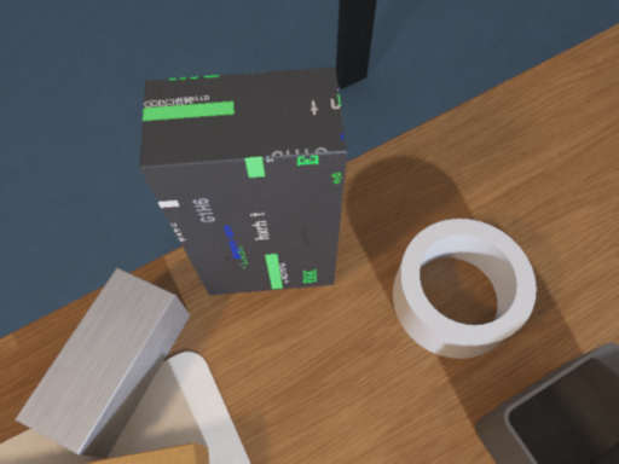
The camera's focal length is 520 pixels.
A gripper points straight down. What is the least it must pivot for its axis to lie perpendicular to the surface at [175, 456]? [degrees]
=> 0
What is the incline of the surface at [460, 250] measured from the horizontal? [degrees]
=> 90
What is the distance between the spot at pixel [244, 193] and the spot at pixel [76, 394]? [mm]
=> 193
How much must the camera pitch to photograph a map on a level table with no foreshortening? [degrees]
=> 26
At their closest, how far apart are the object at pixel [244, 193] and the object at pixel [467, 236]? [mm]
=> 52
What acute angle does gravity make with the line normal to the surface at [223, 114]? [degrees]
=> 0
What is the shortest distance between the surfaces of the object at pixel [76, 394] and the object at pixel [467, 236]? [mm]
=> 174
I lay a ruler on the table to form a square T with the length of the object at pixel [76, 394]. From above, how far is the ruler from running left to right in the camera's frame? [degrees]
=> 26
